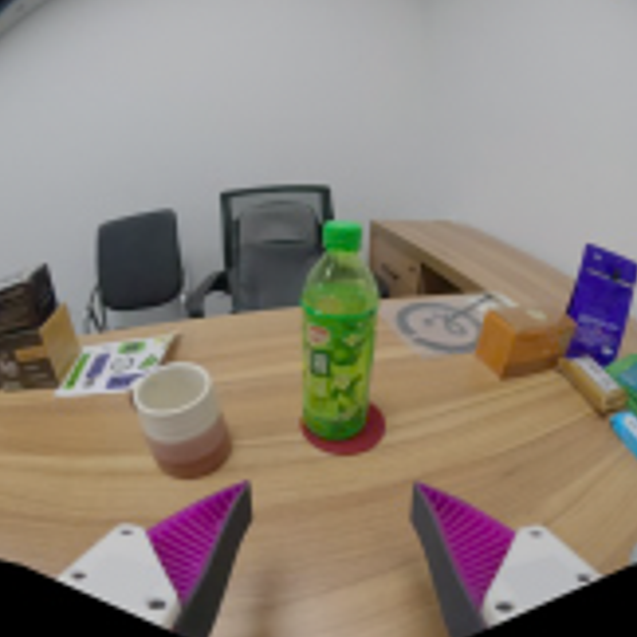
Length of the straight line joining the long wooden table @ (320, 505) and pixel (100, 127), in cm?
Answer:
176.6 cm.
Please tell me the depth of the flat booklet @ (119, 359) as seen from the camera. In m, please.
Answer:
0.452 m.
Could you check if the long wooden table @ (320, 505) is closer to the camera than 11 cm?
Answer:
No.
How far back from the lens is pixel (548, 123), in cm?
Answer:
80.7 cm.
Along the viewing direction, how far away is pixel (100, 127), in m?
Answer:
1.175 m.
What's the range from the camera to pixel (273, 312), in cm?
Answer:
58.4 cm.
